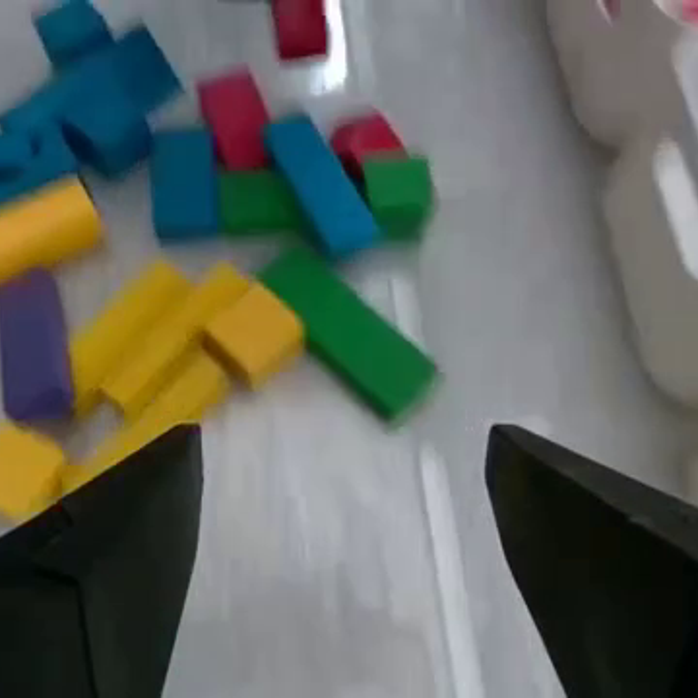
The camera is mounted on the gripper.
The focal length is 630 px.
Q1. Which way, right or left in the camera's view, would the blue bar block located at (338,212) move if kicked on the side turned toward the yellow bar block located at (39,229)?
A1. right

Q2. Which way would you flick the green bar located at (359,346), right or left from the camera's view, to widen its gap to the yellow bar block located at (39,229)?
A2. right

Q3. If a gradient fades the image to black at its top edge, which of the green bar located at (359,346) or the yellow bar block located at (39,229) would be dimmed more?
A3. the yellow bar block

